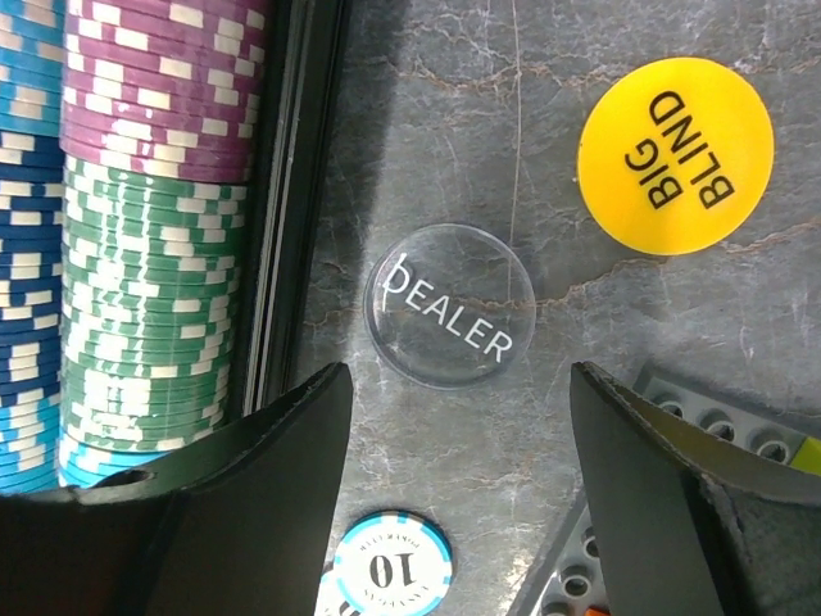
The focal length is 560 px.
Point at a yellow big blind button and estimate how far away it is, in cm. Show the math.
Location: (675, 155)
Opposite edges: (576, 156), (774, 156)
Apparent size = 774 − 576 = 198 px
Physical size ≈ 5.0 cm
Distance from the camera = focal length × physical size / apparent size = 560 × 5.0 / 198 = 14.1 cm
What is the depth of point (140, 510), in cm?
5.3
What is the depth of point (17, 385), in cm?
13.7
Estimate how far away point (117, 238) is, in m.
0.116
